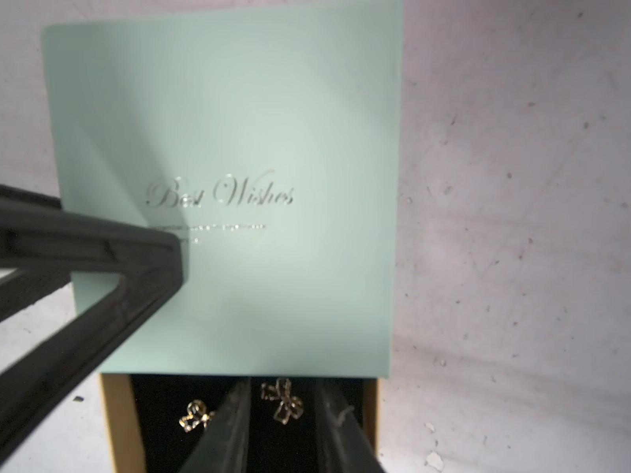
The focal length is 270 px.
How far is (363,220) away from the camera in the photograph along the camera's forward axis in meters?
0.07

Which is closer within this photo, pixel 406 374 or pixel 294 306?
pixel 294 306

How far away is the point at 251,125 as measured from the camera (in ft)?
0.23

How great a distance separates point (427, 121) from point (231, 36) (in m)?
0.07

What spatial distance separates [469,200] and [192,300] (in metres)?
0.10

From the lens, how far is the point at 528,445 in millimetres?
121

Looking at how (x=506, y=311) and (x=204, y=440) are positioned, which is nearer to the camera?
(x=204, y=440)

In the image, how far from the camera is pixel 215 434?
64 millimetres

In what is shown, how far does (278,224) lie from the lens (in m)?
0.07

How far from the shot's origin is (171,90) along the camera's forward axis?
2.67 inches

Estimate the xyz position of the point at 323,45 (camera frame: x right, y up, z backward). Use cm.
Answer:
(0.2, 4.7, -7.0)

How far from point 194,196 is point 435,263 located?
92 mm

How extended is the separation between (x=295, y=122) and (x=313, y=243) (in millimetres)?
31

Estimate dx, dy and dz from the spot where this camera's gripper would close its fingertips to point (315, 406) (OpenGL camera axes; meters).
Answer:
(0.010, -0.009, -0.005)

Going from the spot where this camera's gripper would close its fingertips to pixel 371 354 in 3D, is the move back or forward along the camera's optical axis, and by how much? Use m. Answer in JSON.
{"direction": "back", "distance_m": 0.019}

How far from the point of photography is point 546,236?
0.366 feet

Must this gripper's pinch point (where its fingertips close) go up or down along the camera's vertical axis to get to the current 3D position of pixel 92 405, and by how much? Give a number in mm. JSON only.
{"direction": "down", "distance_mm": 21}

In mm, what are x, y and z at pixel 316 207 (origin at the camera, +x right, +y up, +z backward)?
(0, 7, -73)

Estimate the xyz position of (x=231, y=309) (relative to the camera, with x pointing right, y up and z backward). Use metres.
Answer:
(-0.024, -0.019, -0.073)

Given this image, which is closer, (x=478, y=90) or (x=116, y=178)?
(x=116, y=178)

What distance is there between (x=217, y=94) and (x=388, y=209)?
0.179ft

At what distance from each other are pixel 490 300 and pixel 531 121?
64mm

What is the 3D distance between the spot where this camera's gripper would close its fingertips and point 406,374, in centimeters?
5.2

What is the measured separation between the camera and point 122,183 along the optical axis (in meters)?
0.07

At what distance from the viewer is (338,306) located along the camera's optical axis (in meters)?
0.07
